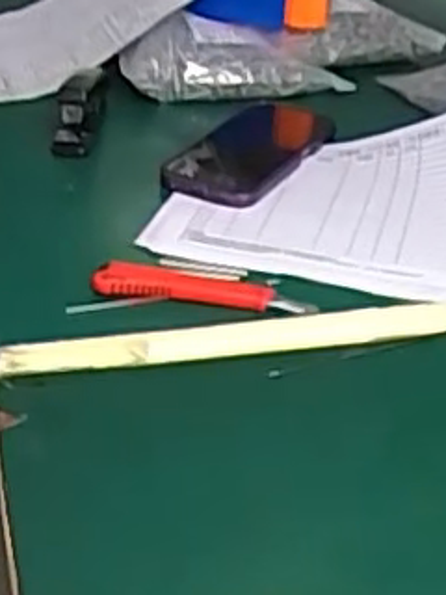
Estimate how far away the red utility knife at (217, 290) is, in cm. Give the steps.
Edges: (91, 287), (317, 309)
True size parallel to the image plane ~ 14.2 cm
Size in the image = sqrt((317 - 91)**2 + (309 - 287)**2) = 227 px
Focal length ~ 1080 px
Distance = focal length * true size / size in the image = 1080 * 14.2 / 227 = 67.6 cm
